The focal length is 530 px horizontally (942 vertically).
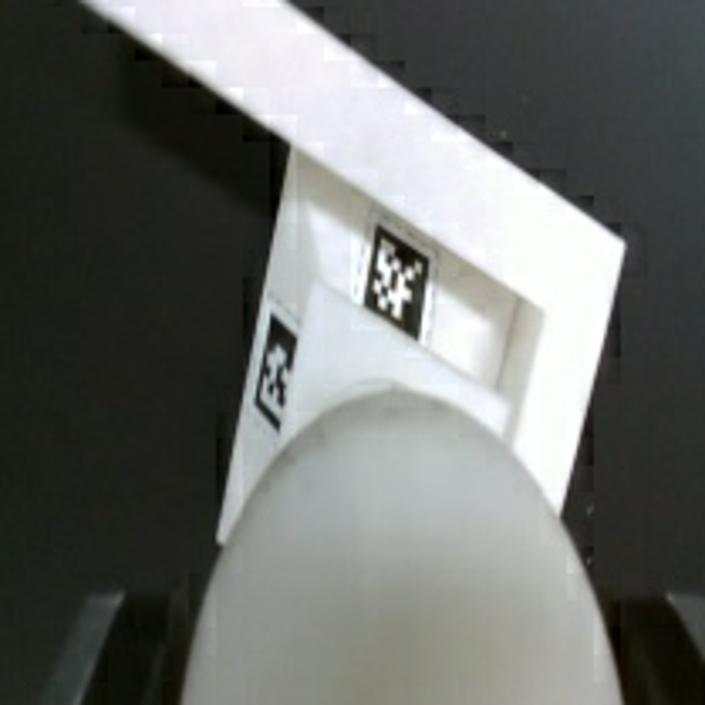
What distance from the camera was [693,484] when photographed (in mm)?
209

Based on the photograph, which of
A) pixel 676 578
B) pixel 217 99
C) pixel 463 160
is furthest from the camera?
pixel 676 578

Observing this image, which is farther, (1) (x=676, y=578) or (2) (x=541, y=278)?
(1) (x=676, y=578)

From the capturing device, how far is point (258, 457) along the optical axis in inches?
7.40

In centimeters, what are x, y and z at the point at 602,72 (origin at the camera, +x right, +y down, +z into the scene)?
(8.9, -5.6, 19.0)

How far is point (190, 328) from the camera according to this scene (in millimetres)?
197

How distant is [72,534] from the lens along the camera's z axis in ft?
0.672

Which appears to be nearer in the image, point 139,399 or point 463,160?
point 463,160

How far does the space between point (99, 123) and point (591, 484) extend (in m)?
0.198

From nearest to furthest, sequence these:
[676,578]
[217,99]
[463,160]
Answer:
1. [463,160]
2. [217,99]
3. [676,578]

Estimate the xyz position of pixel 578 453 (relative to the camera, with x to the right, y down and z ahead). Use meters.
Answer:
(0.088, 0.022, 0.207)

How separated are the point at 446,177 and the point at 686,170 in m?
0.099

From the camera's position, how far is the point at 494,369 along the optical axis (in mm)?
189

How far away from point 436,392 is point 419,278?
0.051 meters

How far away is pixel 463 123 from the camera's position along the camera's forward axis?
7.52 inches

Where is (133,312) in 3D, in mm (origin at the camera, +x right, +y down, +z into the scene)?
(-80, -8, 196)

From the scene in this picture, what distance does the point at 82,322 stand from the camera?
0.196 meters

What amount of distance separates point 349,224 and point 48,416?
119 millimetres

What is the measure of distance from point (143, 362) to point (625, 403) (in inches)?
7.18

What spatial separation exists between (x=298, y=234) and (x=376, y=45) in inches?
1.85

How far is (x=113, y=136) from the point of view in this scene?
7.43 inches

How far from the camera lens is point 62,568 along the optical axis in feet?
0.677
